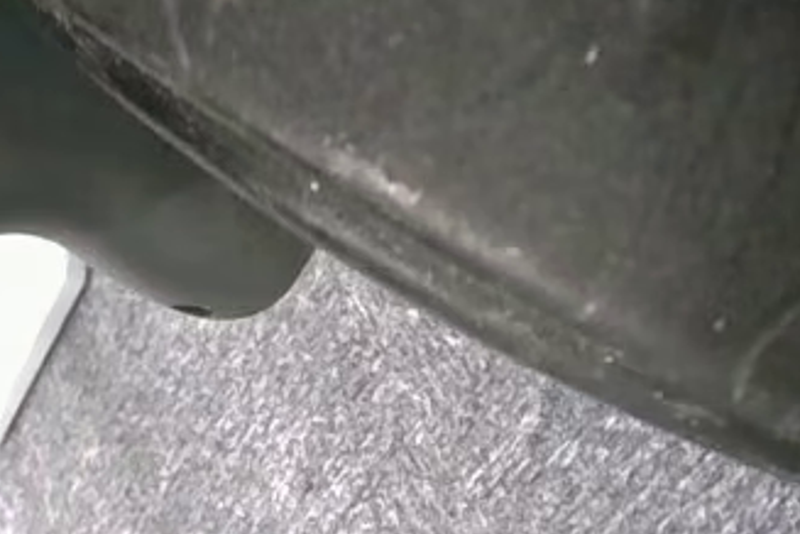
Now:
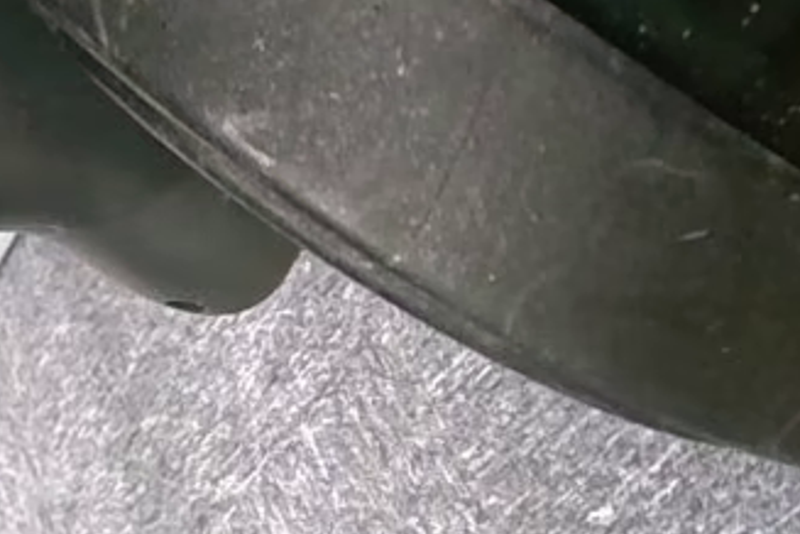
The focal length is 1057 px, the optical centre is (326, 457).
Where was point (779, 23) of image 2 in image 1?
out of view
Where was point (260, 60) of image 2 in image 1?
[394, 62]
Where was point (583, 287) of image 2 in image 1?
out of view
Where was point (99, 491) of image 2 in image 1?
out of view
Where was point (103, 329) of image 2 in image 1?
[134, 450]
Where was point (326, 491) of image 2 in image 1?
out of view
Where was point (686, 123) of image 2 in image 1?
out of view
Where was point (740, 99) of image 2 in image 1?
out of view
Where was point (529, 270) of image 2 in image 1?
[769, 311]
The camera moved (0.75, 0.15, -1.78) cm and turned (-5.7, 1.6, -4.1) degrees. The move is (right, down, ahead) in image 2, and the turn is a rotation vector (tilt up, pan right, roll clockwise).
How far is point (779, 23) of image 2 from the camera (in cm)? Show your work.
Match in image 1: out of view, so can't triangulate
Depth ~ 6.3 cm
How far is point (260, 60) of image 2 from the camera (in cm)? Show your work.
Match in image 1: (394, 62)
Lens distortion: small
With the camera's turn undone = (394, 62) rotated by (5.7, -1.6, 4.1) degrees = (400, -57)
Parallax in x = 400 - 260 = 140 px
Pixels from centre = 400 - 326 = 74 px
Depth = (focal length * move right - pixels from centre * move ahead) / parallax = (1057 * 0.75 - 74 * (-1.78)) / 140 = (792.75 - (-131.72)) / 140 = 924.47 / 140 = 6.6 cm
